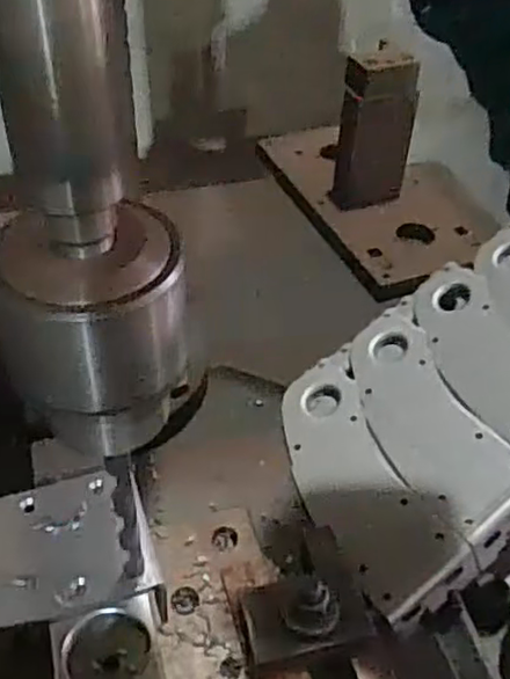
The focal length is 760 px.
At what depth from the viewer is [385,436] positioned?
49.0cm

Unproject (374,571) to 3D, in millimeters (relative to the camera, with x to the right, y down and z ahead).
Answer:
(68, 132, 439)

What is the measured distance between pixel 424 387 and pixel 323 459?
82 millimetres

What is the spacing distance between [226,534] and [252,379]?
173 millimetres

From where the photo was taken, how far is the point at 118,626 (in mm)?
312

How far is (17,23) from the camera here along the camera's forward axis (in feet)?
0.49

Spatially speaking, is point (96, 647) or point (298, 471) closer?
point (96, 647)

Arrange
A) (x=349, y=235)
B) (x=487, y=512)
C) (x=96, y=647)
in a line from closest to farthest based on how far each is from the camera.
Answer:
(x=96, y=647)
(x=487, y=512)
(x=349, y=235)

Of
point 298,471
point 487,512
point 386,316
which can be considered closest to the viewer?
point 487,512

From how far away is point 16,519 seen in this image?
328mm

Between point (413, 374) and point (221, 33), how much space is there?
2.608 ft

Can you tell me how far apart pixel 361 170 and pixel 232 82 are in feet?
1.74

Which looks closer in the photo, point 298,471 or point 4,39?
point 4,39

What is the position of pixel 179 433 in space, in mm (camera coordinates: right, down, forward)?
(-52, 64, 521)

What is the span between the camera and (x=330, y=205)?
31.17 inches

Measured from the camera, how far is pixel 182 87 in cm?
116.8

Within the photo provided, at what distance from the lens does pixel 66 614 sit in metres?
0.30

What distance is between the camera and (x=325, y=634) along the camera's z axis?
37.0 centimetres

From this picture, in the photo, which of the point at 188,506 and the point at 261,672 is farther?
the point at 188,506

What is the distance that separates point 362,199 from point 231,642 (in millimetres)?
518

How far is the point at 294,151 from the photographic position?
2.904 ft

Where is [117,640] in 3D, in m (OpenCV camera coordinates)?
(-0.055, 0.120, 0.309)

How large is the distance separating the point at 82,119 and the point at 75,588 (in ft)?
0.67
